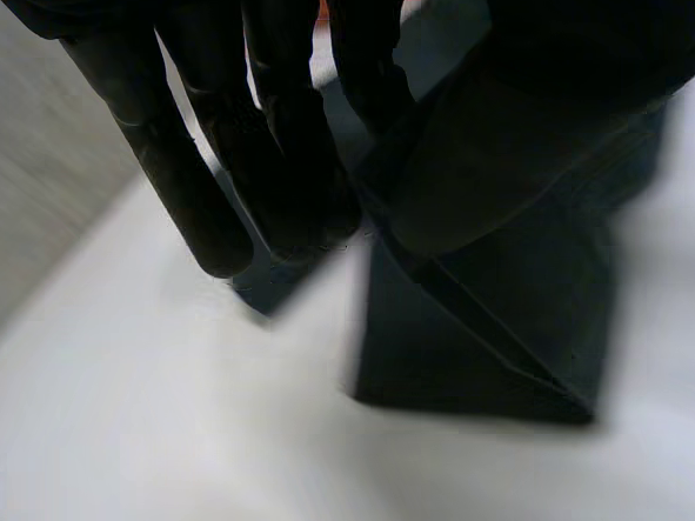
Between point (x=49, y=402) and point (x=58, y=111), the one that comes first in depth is point (x=49, y=402).
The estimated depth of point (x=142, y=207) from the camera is 66 centimetres.
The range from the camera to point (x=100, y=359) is 44 centimetres.
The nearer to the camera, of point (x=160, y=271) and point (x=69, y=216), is point (x=160, y=271).
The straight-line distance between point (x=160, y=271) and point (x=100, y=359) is 11 centimetres.
